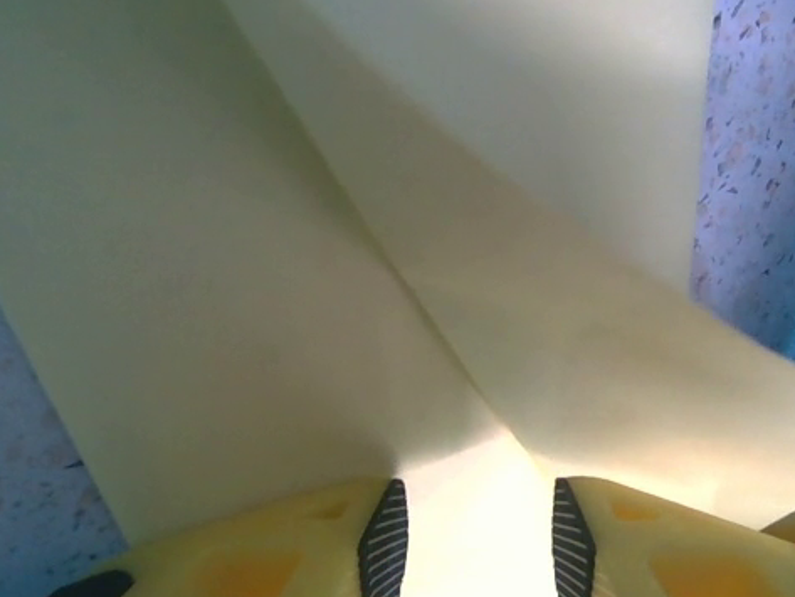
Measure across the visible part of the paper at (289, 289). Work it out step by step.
Actual span ~ 6.1 cm
Edge pixels: (102, 490), (483, 82)
Span in pixels = sqrt((483 - 102)**2 + (490 - 82)**2) = 558 px
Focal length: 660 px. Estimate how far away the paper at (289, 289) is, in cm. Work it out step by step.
Depth = focal length * actual span / span in pixels = 660 * 6.1 / 558 = 7.2 cm
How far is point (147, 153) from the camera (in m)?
0.058
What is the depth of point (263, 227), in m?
0.067
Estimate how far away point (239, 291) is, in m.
0.068
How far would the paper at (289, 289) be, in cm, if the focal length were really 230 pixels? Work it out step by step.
Depth = focal length * actual span / span in pixels = 230 * 6.1 / 558 = 2.5 cm
